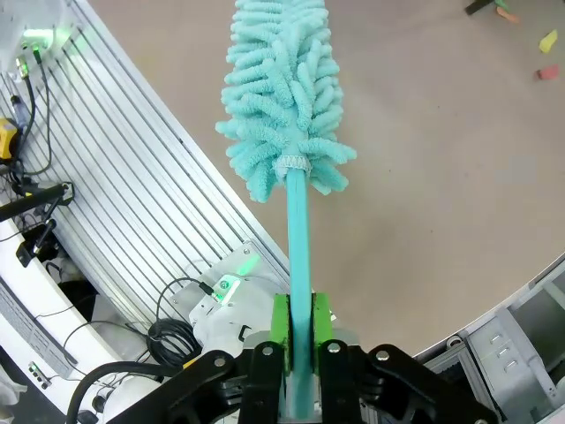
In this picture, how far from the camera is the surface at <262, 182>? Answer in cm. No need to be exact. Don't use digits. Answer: sixteen centimetres
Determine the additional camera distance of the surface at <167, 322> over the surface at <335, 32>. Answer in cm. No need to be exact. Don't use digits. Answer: thirty-six centimetres
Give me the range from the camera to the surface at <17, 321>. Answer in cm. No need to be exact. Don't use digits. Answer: seventy-three centimetres
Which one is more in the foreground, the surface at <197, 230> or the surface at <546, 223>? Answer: the surface at <546, 223>
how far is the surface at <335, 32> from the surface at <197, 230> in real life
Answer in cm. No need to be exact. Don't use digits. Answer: forty-four centimetres
